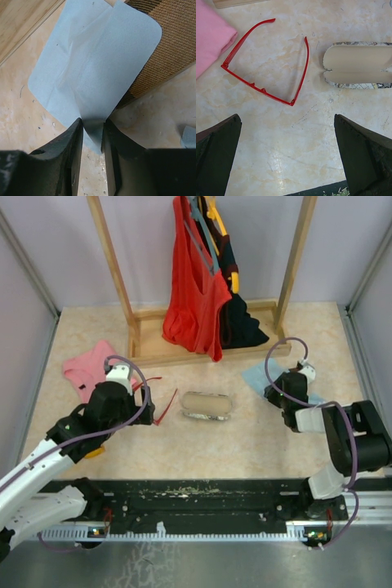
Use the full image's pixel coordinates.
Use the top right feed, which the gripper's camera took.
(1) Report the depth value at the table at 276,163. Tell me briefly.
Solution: 30.7 cm.
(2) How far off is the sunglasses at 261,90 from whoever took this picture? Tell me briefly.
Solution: Approximately 27.8 cm.
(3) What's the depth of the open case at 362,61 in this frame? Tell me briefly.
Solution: Roughly 34.5 cm from the viewpoint.
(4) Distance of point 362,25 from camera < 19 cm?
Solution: No
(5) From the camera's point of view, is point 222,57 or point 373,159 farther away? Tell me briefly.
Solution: Point 222,57 is further away.
